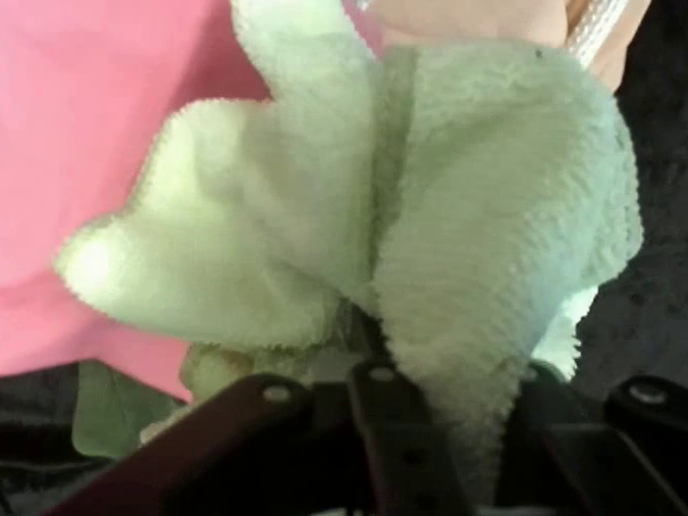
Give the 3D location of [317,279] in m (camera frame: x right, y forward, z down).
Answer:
(-0.006, 0.150, 0.004)

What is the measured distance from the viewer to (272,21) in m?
0.158

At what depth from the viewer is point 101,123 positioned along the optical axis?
275 mm

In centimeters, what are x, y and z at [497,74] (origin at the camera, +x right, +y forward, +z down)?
(2.6, 13.1, -3.2)

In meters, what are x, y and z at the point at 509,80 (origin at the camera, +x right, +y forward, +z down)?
(0.028, 0.130, -0.030)

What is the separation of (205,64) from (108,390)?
167mm

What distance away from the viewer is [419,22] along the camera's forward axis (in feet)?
0.972

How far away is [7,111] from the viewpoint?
266 millimetres

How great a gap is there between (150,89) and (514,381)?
19.7cm

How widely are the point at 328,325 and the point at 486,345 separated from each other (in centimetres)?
3.9

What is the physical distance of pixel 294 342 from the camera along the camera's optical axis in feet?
0.496

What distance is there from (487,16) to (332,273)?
0.196 meters

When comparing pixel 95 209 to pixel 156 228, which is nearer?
pixel 156 228

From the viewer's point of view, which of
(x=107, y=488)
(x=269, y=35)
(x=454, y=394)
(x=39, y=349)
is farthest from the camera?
(x=39, y=349)

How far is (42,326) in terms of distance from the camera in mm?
272

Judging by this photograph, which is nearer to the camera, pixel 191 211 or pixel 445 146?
pixel 445 146

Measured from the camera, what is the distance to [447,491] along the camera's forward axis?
0.093 m

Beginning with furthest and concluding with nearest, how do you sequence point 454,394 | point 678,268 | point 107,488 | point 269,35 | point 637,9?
point 678,268 > point 637,9 > point 269,35 > point 454,394 > point 107,488

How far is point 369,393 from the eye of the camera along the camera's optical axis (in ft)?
0.405

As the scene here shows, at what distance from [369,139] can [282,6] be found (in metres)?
0.040

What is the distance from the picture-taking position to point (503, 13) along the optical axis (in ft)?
0.991

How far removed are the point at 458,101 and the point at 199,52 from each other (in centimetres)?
16.6

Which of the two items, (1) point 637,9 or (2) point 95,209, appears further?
(1) point 637,9
